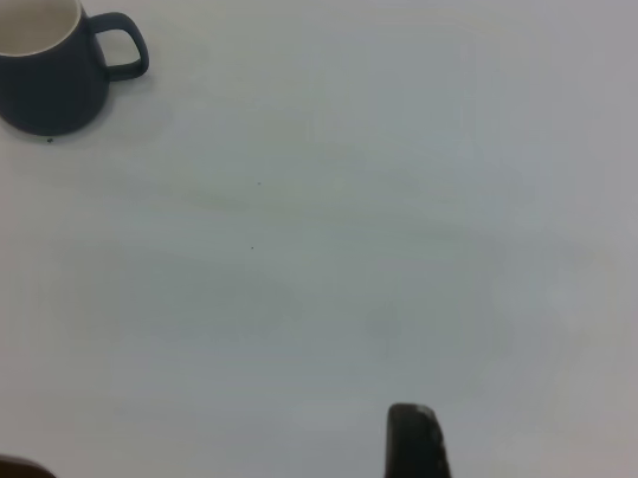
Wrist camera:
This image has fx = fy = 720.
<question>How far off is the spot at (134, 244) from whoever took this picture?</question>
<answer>21.0in</answer>
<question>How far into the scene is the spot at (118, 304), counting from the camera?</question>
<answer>20.0in</answer>
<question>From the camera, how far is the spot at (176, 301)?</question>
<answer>20.2in</answer>
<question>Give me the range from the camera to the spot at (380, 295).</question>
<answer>20.6in</answer>
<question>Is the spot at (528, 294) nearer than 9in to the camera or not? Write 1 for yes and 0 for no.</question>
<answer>0</answer>
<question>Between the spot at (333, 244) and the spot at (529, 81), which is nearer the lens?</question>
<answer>the spot at (333, 244)</answer>
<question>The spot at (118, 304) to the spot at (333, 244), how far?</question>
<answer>6.4in</answer>
